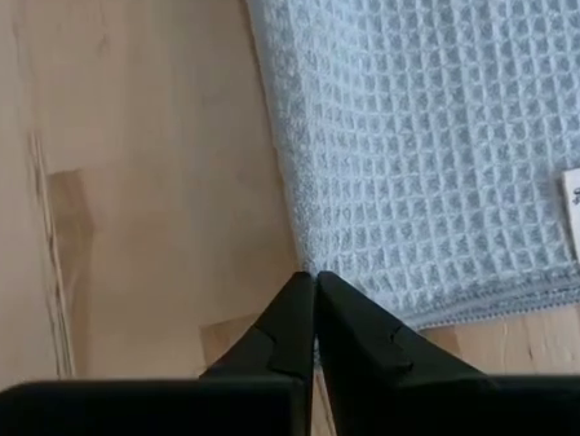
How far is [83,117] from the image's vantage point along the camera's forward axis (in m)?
0.149

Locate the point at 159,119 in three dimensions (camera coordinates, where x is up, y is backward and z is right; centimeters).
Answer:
(3.6, -15.0, -4.8)

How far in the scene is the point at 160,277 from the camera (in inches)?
5.66

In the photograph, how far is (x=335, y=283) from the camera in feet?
0.312

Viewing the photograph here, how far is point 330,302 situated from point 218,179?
78 mm

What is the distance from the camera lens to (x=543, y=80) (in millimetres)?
147

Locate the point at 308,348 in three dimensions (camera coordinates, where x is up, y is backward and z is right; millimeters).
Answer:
(-21, -66, 3)

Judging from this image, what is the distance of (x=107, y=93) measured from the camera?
0.150 m

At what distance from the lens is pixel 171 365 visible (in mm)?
141

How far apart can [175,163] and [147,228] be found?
0.98 inches

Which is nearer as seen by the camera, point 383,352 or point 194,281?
point 383,352

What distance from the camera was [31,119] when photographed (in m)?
0.149

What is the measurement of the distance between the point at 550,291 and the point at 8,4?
22.3 cm

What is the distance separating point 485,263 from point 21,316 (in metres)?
0.158

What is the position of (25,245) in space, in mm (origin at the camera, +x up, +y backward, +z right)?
(-10, -143, -93)

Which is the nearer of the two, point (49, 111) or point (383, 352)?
point (383, 352)

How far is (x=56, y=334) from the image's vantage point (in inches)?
5.49

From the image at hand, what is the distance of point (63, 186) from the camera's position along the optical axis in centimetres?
14.5

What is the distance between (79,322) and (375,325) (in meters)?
0.111

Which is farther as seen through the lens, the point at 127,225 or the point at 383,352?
the point at 127,225

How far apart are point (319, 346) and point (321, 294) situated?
0.038ft
